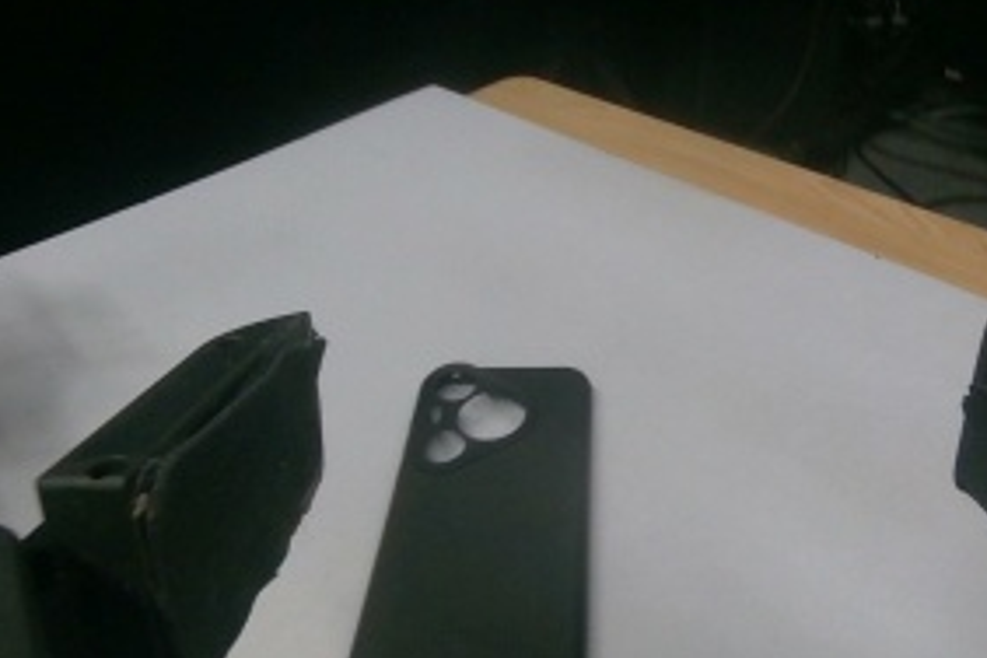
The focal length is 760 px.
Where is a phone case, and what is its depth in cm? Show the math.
Pixel: (474, 544)
Endpoints: (380, 548), (590, 554)
Apparent span = sqrt((590 - 380)**2 + (554 - 548)**2) = 210 px
Real span ~ 7.7 cm
Distance = focal length * real span / apparent span = 760 * 7.7 / 210 = 27.9 cm
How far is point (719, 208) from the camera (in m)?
0.47
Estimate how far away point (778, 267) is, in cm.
41.5
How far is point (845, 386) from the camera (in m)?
0.34
